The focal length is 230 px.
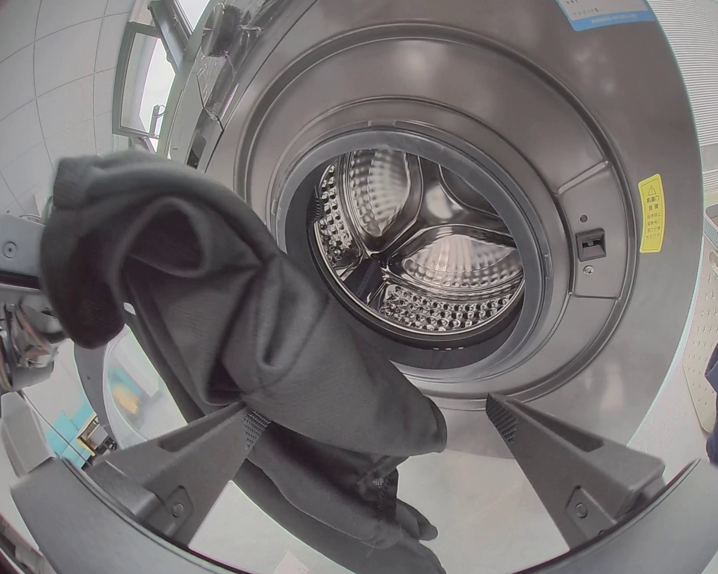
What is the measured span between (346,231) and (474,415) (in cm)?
50.1

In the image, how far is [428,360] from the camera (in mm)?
328

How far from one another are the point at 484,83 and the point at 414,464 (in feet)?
2.219

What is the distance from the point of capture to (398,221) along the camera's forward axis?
522 millimetres

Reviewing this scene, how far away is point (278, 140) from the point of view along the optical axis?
20.7 cm

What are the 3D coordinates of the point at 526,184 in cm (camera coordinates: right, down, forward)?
(11.4, -7.0, 12.5)

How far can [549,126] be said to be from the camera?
3.71 inches

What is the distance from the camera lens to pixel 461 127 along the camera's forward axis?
127 mm

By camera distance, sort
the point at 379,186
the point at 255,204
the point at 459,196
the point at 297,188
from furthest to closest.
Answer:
the point at 379,186, the point at 459,196, the point at 255,204, the point at 297,188

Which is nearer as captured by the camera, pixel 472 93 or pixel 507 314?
pixel 472 93

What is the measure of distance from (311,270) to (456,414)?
334 millimetres

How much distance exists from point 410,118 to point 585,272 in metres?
0.177

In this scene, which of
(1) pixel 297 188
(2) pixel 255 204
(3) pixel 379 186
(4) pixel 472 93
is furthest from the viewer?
(3) pixel 379 186

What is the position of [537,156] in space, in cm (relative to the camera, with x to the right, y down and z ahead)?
(11.5, -8.5, 11.1)

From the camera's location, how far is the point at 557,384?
195 mm

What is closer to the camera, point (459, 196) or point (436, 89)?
point (436, 89)

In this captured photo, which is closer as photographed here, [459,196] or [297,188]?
[297,188]

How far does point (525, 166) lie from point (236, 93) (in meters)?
0.276

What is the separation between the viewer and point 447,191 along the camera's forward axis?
41.1 centimetres

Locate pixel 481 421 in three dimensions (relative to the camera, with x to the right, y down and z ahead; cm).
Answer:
(19.3, 21.7, 30.8)

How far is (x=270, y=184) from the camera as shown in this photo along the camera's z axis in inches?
9.88

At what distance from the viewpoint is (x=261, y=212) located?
29.0 centimetres

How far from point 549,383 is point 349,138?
0.325 meters
